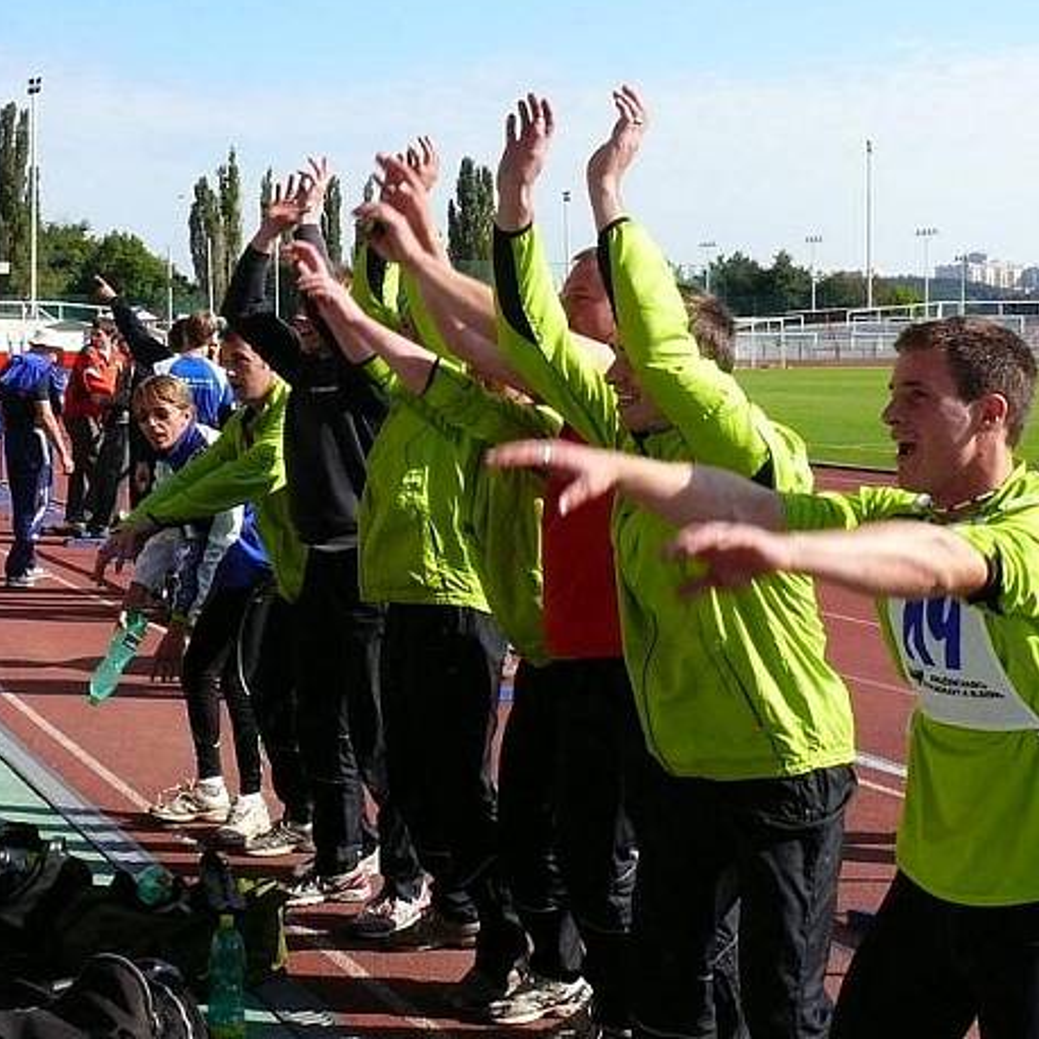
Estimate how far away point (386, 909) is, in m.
5.424
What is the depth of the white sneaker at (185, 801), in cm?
668.4
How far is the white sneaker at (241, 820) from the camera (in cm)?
649.2
